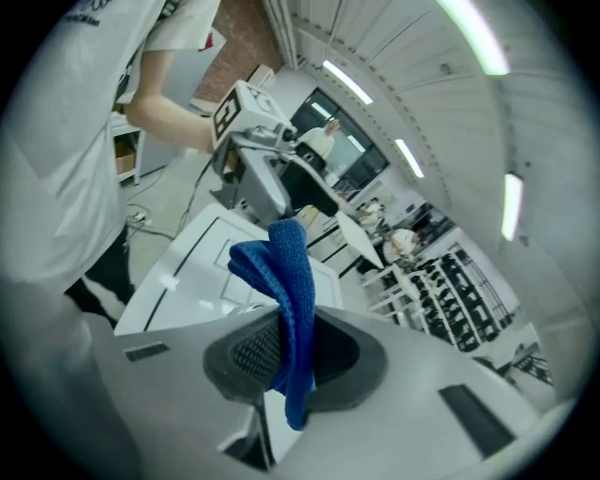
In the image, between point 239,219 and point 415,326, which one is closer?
point 239,219

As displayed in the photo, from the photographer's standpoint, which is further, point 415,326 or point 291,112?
point 291,112

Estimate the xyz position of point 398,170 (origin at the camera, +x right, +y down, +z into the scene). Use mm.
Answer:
(3260, -2241, 3892)

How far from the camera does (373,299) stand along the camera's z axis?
251.4 centimetres

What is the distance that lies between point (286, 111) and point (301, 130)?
75.7 cm

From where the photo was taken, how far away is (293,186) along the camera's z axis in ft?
0.67

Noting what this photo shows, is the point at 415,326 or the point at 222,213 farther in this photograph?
the point at 415,326

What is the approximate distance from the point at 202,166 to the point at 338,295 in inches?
94.26

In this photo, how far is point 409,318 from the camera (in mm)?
2665

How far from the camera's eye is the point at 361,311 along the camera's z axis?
6.677ft

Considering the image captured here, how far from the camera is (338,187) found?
15.558 ft

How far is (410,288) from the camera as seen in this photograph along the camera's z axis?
1.96 metres

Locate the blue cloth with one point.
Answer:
(286,273)

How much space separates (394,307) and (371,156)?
14.630 ft

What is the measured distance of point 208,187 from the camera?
1.57 m

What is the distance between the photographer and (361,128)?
11.711ft

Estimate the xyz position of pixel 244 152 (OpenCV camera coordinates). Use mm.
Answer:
(-57, -85, 123)

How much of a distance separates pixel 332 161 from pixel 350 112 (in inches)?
65.63
